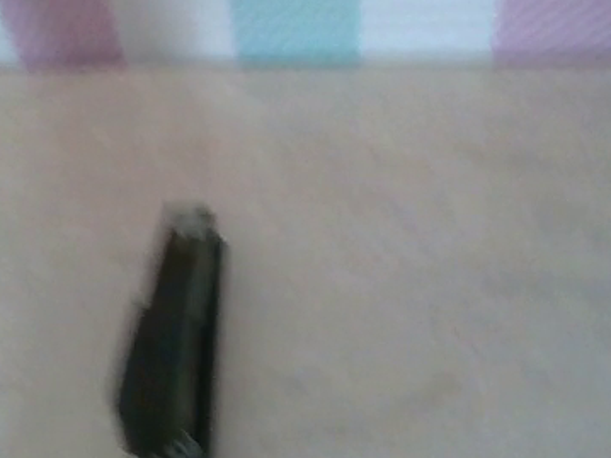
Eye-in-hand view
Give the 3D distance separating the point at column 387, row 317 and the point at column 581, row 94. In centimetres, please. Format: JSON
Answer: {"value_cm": 21.2}
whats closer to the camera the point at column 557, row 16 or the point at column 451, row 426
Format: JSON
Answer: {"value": "point at column 451, row 426"}
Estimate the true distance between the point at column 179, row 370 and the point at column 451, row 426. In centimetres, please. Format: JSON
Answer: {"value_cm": 12.7}
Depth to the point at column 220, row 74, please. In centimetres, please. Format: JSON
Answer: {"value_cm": 48.6}
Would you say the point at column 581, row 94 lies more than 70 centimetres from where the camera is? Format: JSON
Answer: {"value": false}
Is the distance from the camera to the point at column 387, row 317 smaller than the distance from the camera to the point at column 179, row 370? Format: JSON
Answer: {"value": false}
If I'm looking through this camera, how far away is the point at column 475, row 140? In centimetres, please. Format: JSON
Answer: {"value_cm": 42.7}
